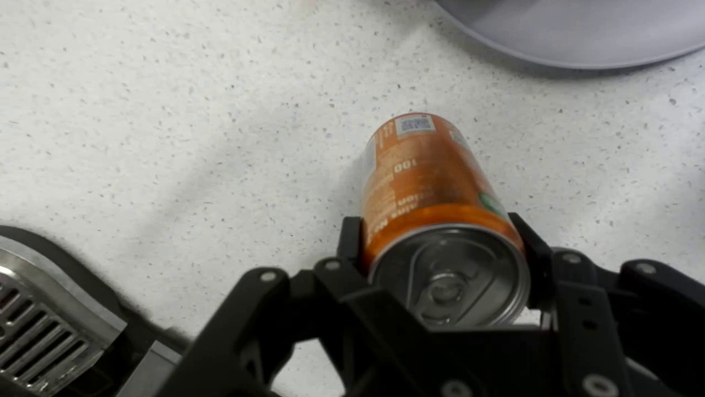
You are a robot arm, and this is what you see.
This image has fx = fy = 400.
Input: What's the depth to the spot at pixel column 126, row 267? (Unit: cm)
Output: 31.4 cm
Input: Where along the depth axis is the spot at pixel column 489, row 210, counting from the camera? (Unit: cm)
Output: 13.8 cm
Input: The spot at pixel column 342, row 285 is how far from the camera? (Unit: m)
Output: 0.109 m
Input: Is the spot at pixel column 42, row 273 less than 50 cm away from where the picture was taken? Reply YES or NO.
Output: YES
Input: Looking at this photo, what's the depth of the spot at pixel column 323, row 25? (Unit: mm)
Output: 222 mm
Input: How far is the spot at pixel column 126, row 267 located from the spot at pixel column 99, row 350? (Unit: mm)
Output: 61 mm
